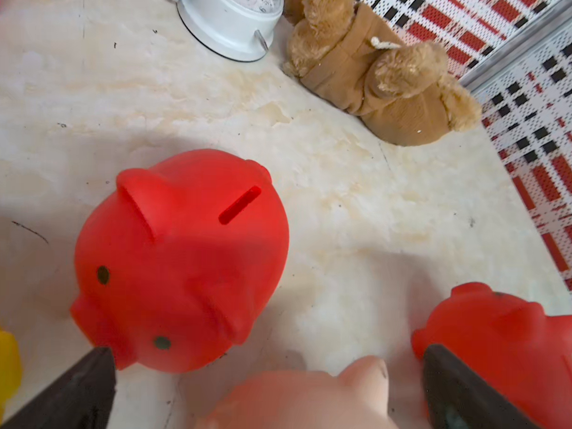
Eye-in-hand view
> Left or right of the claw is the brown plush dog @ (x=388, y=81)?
right
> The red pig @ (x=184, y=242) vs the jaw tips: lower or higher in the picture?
The red pig @ (x=184, y=242) is higher in the picture.
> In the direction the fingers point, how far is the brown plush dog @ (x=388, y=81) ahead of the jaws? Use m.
Around 0.262 m forward.
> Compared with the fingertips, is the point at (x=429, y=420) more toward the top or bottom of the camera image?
The point at (x=429, y=420) is closer to the bottom edge than the fingertips.
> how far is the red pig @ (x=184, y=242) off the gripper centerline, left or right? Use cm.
Roughly 3.4 cm left.
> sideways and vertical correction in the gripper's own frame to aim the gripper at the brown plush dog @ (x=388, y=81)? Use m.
It's 0.123 m right and 0.030 m up.
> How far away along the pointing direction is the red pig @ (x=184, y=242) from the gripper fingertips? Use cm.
Around 4.5 cm to go.
